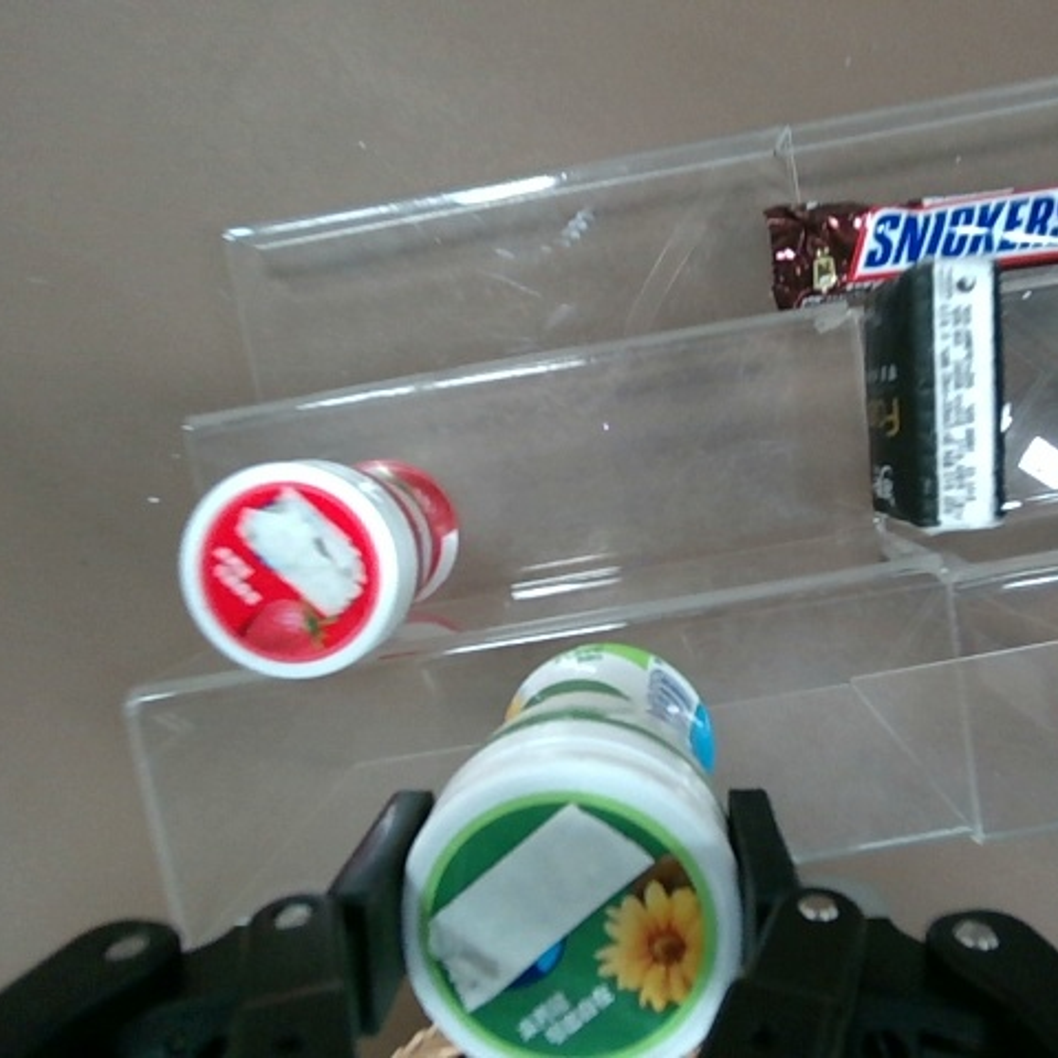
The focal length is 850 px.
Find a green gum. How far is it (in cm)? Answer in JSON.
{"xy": [580, 715], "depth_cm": 14.9}
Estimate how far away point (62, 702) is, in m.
0.388
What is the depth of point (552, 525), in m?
0.378
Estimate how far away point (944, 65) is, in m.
0.360
